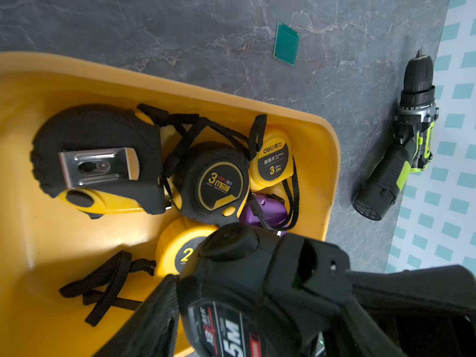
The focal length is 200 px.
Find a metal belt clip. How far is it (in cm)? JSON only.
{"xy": [111, 165], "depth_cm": 12.0}
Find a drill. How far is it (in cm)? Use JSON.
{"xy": [408, 157], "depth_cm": 33.7}
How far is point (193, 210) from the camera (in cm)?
16.5
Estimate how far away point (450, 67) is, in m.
0.464
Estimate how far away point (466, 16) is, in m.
0.440
